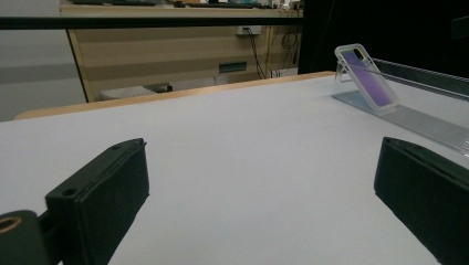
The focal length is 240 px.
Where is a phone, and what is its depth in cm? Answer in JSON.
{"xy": [352, 55], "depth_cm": 46.7}
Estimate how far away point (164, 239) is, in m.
0.19
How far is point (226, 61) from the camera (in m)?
1.60
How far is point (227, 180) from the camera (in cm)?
25.6
